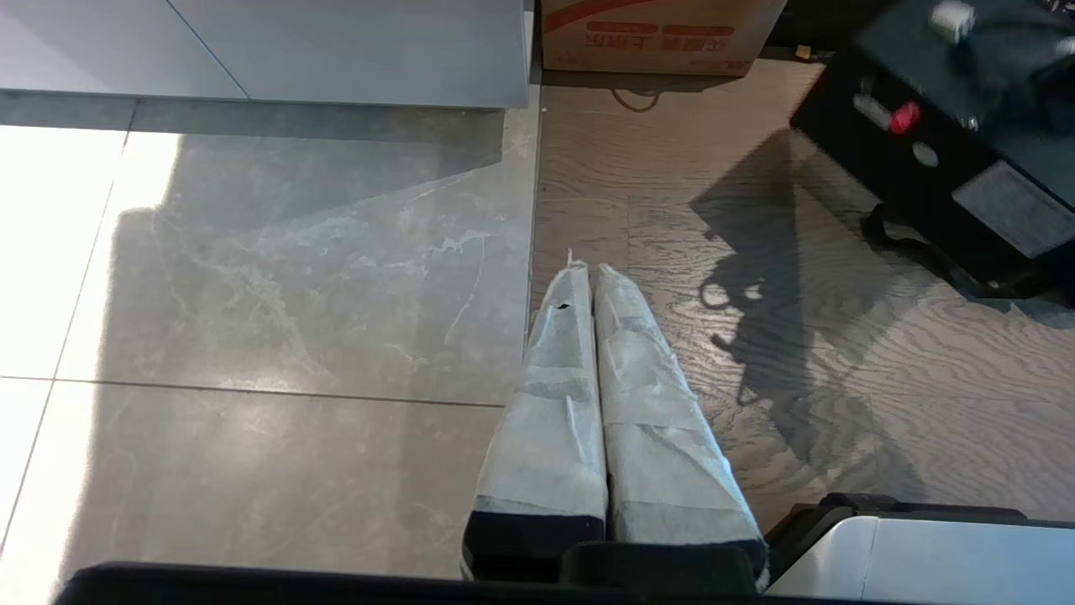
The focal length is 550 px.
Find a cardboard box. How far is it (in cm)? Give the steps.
Position in the image: (643, 36)
Edges: (543, 37), (766, 37)
Span in the image = 766 − 543 = 223 px
Real span ≈ 30.1 cm
Distance from the camera = focal length × real span / span in the image = 550 × 30.1 / 223 = 74.2 cm
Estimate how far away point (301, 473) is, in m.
0.67
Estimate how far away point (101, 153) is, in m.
0.79
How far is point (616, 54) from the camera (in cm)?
77.4
